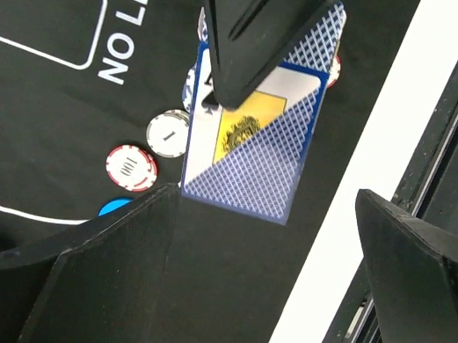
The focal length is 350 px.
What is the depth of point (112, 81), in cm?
30.7
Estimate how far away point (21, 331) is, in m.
0.062
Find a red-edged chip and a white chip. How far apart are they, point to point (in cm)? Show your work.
Red-edged chip: at (130, 166), depth ≈ 31.6 cm
White chip: at (169, 128), depth ≈ 30.7 cm
Difference in the image plane ≈ 5.1 cm
Depth difference = 31.6 - 30.7 = 0.9 cm
Distance = sqrt(difference in the image plane^2 + depth difference^2) = sqrt(5.1^2 + 0.9^2) = 5.2 cm
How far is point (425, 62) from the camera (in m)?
0.324
